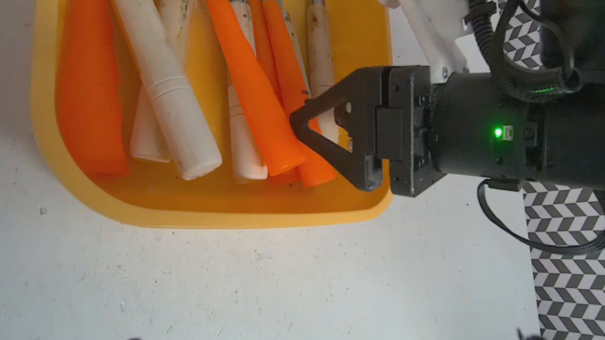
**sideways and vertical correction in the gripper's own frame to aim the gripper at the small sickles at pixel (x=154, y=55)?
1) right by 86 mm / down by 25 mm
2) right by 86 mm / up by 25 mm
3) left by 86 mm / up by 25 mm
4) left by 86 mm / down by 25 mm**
3) left by 86 mm / up by 25 mm

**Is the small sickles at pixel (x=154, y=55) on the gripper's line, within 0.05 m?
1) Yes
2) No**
2) No

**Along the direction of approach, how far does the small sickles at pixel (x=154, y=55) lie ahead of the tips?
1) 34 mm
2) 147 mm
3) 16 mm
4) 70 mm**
2) 147 mm

